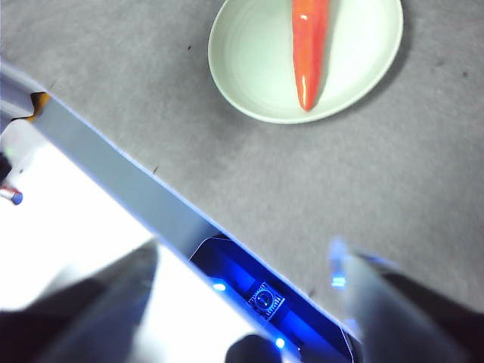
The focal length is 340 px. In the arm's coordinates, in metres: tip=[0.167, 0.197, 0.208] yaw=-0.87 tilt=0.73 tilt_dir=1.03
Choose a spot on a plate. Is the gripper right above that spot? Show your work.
Plate: pixel (249, 61)
Where the gripper would land: (305, 273)
Error right in the picture ≈ -0.053 m
Error up in the picture ≈ 0.235 m
Picture right, in the arm's axes = (cos(yaw), sin(yaw)) = (cos(-0.87), sin(-0.87)) = (0.645, -0.764)
Picture up, in the arm's axes = (-sin(yaw), cos(yaw)) = (0.764, 0.645)
Move = error right · picture right + error up · picture up = -0.053 · (0.645, -0.764) + 0.235 · (0.764, 0.645) = (0.145, 0.192) m
Goal = tip + move = (0.167, 0.197) + (0.145, 0.192) = (0.312, 0.389) m
Distance to move = √(0.145² + 0.192²) = 0.241 m
Lined up (within 0.02 m)? 0.241 ≥ 0.02, so no
